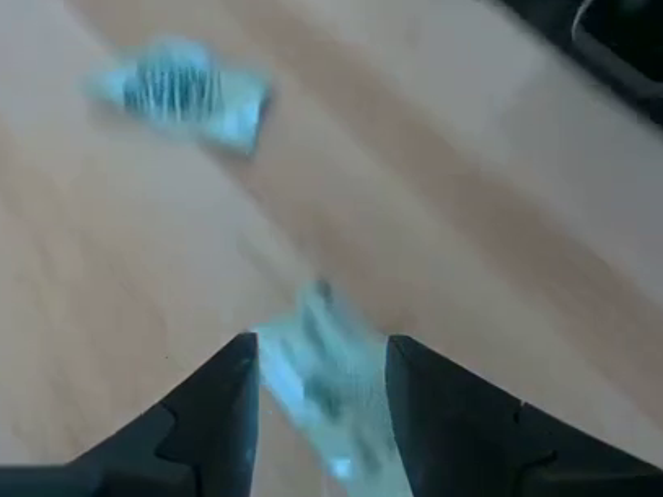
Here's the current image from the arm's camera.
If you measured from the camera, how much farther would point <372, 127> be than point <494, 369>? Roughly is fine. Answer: 3 cm.
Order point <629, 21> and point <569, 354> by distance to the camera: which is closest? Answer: Point <569, 354> is the nearer one.
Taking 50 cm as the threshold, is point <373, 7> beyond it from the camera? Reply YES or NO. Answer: NO
